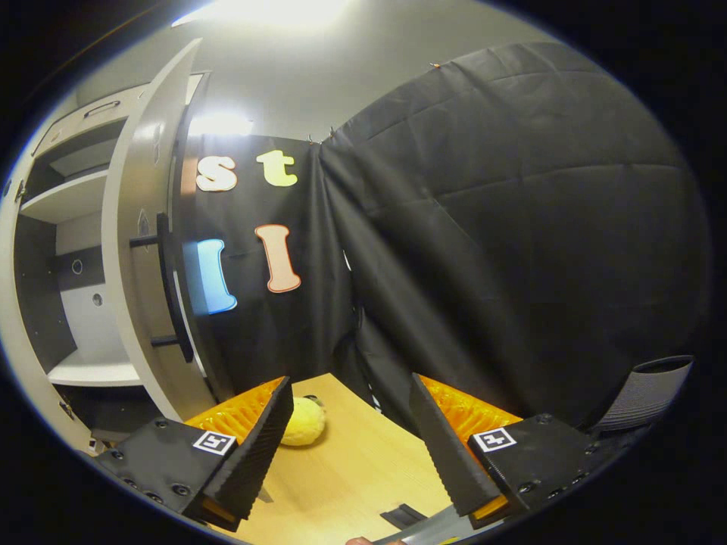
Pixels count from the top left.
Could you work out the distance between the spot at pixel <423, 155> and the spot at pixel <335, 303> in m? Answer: around 0.737 metres
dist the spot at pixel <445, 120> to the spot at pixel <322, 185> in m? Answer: around 0.699 metres
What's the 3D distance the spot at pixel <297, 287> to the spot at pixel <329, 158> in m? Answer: around 0.734 metres
